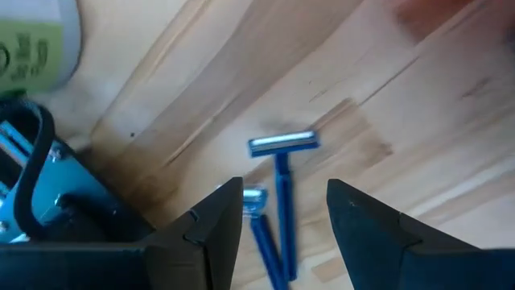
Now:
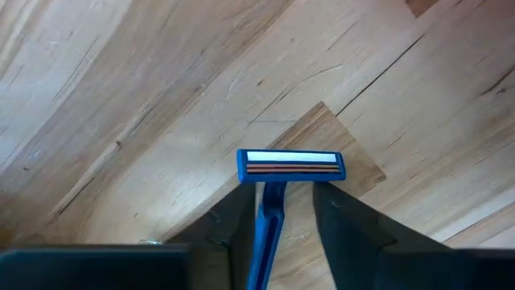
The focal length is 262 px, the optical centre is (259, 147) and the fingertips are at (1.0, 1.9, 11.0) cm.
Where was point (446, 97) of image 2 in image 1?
[437, 98]
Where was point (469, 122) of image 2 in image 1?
[456, 116]
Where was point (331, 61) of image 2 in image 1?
[356, 71]
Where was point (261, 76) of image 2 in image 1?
[309, 79]
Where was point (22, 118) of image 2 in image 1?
[158, 99]
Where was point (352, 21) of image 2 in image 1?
[370, 46]
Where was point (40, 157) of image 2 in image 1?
[164, 124]
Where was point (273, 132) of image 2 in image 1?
[314, 116]
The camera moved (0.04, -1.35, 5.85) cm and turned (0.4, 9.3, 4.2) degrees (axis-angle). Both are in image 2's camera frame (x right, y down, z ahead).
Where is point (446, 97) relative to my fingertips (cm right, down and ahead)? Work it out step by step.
Match in image 1: (437, 98)
Lens distortion: small
Without the rotation = (437, 98) rotated by (-0.4, -9.3, -4.2) degrees = (377, 94)
Parallax in x = 377 − 446 = -69 px
Pixels from centre = 377 − 259 = 118 px
Depth = (focal length × move right − pixels from centre × move ahead) ÷ parallax = (262 × 0.04 − 118 × 5.85) ÷ (-69) = (10.48 − 690.3) ÷ (-69) = -679.82 ÷ (-69) = 9.9 cm
Right of the camera = (x − centre x) × depth ÷ focal length = (446 − 259) × 9.9 ÷ 262 = 7.1 cm
Down from the camera = (y − centre y) × depth ÷ focal length = (97 − 147) × 9.9 ÷ 262 = -1.9 cm
From the fingertips = (right, down, depth) − fingertips = (7.1, -1.9, 9.9) − (1.0, 1.9, 11.0) = (6.1, -3.8, -1.1) cm
Would the fingertips close on that exact spot? no
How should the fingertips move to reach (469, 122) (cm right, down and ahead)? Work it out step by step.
Match in image 1: (456, 116)
Lens distortion: small
Without the rotation = (456, 116) rotated by (-0.4, -9.3, -4.2) degrees = (394, 109)
Parallax in x = 394 − 469 = -75 px
Pixels from centre = 394 − 259 = 135 px
Depth = (focal length × move right − pixels from centre × move ahead) ÷ parallax = (262 × 0.04 − 135 × 5.85) ÷ (-75) = (10.48 − 789.75) ÷ (-75) = -779.27 ÷ (-75) = 10.4 cm
Right of the camera ≈ 8.5 cm
Down from the camera ≈ -1.0 cm
From the fingertips = (right, down, depth) − fingertips = (8.5, -1.0, 10.4) − (1.0, 1.9, 11.0) = (7.5, -2.9, -0.6) cm
Would the fingertips close on that exact spot? no
